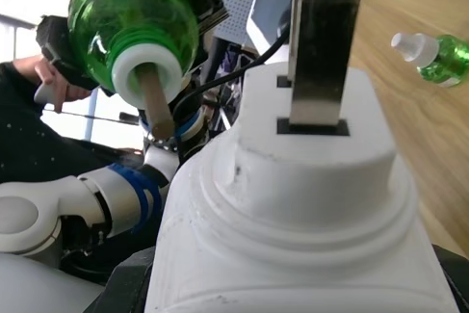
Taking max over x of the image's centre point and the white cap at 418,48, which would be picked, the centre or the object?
The object.
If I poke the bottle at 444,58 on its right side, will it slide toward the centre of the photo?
Yes.
